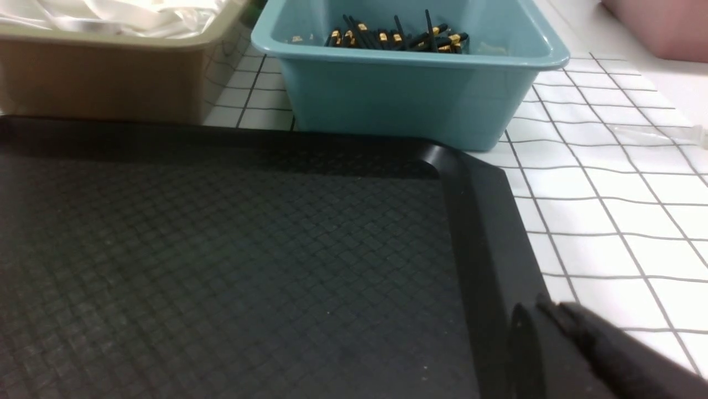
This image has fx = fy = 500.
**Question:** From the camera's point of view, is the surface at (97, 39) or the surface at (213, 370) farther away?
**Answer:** The surface at (97, 39)

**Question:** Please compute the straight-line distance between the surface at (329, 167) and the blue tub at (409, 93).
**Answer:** About 0.085 m

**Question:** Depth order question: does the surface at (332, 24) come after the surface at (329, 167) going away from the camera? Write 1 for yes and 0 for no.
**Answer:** 1

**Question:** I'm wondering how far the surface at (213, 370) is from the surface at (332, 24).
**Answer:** About 0.470 m

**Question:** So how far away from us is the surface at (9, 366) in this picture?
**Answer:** About 0.252 m

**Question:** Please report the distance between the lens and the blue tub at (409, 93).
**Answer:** About 0.386 m

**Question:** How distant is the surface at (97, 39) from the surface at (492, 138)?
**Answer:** About 0.309 m

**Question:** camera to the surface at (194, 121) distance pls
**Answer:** About 0.428 m

